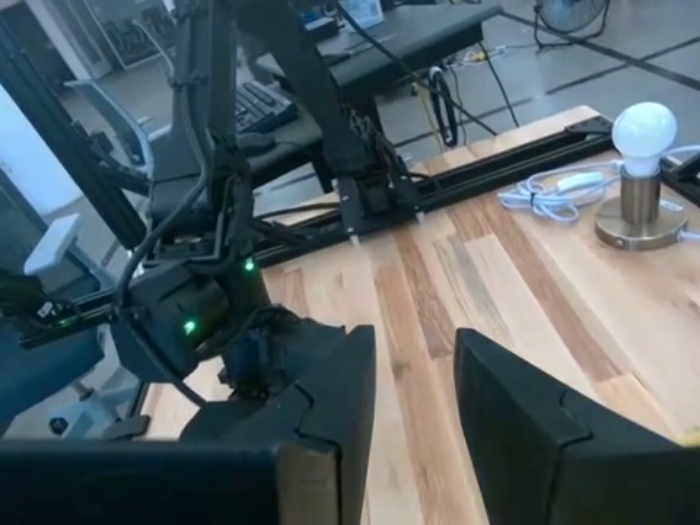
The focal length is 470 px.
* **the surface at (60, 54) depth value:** 414.0 cm.
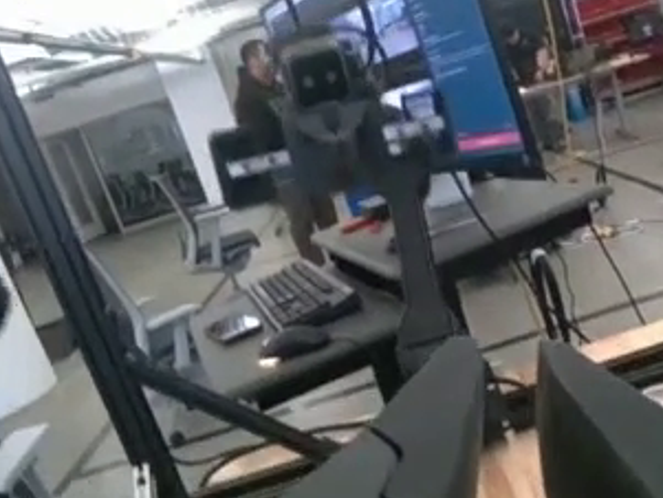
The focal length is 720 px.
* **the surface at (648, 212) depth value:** 425.0 cm.
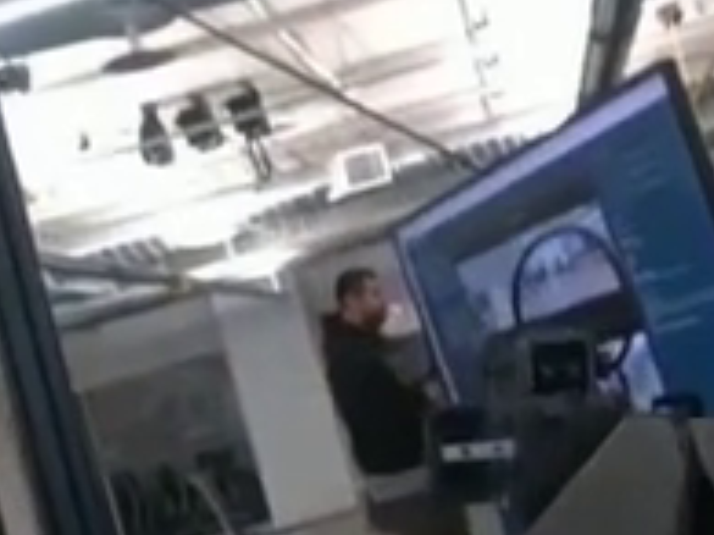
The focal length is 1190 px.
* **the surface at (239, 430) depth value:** 494.8 cm.
